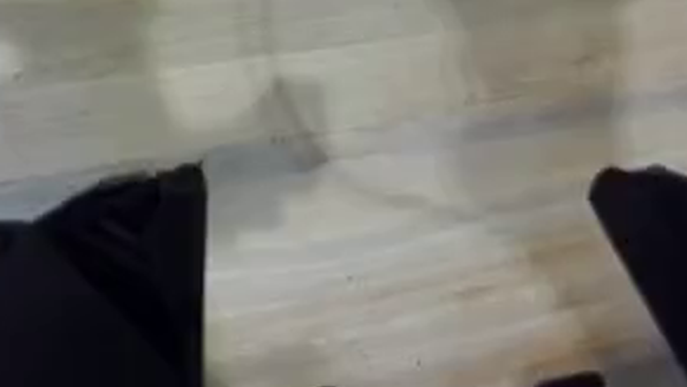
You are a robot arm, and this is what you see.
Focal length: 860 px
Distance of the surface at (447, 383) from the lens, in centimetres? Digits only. 54.9
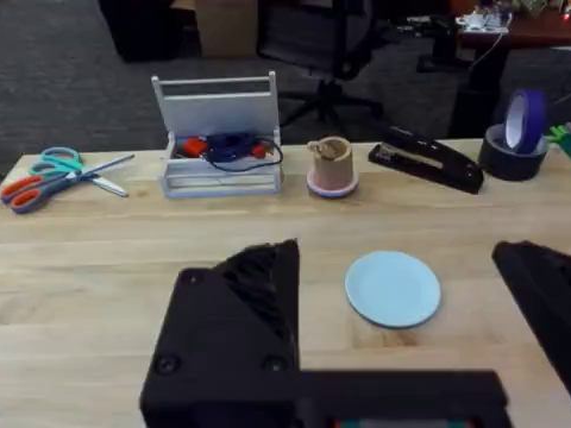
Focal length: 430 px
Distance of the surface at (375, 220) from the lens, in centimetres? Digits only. 62.6
